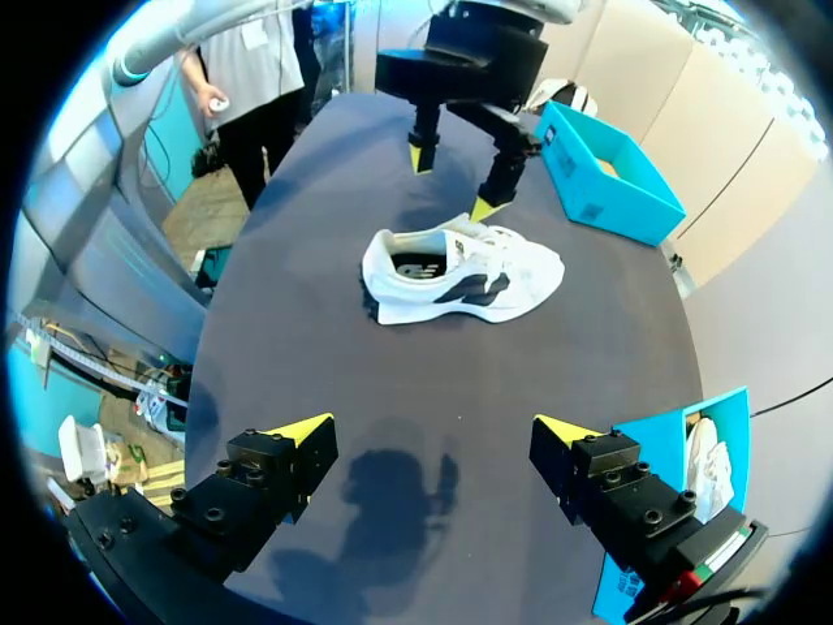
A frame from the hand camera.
How far into the scene is the shoe at (461, 276), counting from the camera? The camera is 30.0 cm from the shoe at (461, 276).
Any idea how wide the shoe at (461, 276) is? About 12.9 cm across.
